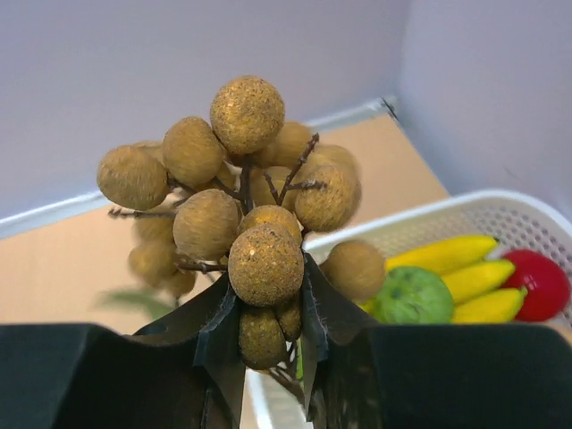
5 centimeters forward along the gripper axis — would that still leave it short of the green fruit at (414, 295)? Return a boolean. True
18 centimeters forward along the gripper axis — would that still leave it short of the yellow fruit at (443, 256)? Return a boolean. False
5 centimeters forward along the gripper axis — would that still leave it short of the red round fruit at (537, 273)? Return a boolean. True
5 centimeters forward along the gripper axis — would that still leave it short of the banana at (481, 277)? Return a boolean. True
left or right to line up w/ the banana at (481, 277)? Right.
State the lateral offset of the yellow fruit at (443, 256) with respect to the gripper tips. 168 millimeters right.
